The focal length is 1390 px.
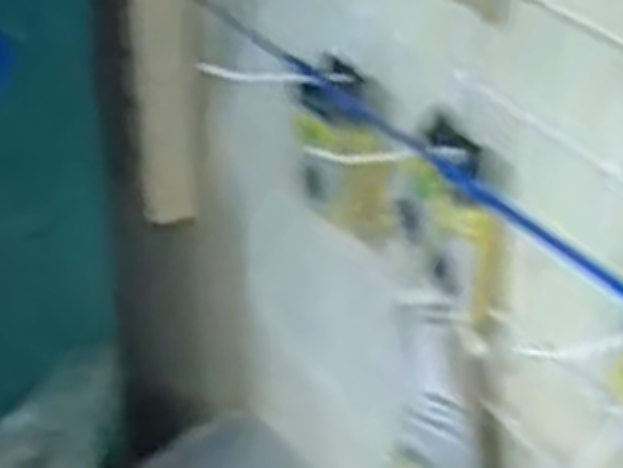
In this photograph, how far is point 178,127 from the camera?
1000mm

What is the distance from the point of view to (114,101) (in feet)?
3.298

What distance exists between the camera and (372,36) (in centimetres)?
75.9

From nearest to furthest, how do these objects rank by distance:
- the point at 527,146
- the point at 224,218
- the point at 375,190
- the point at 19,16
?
the point at 527,146, the point at 375,190, the point at 19,16, the point at 224,218

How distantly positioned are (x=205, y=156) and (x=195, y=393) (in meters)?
0.197

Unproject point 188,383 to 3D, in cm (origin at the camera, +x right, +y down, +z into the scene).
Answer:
(-9.6, 11.7, 108.4)

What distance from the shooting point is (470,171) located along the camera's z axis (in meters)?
0.674

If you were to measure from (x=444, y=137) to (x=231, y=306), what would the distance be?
1.278ft

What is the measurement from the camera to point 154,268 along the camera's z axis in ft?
3.464

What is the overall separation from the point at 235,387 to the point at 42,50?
0.296 meters

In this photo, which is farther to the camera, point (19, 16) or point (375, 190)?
point (19, 16)

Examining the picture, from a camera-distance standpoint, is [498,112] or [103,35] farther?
[103,35]

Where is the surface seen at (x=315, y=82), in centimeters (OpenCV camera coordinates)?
(0.2, -8.2, 74.8)

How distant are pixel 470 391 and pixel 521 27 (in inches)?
7.78

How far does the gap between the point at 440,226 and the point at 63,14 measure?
1.197ft

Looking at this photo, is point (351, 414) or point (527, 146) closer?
point (527, 146)

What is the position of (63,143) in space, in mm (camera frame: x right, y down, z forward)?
(-180, -66, 997)

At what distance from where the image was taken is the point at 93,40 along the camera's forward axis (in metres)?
0.973

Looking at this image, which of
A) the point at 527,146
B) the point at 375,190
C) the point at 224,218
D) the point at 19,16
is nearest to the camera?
the point at 527,146

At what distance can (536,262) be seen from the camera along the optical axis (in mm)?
673

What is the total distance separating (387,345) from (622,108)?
0.382 m

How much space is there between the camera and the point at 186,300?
1059 mm

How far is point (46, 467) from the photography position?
1.009 metres
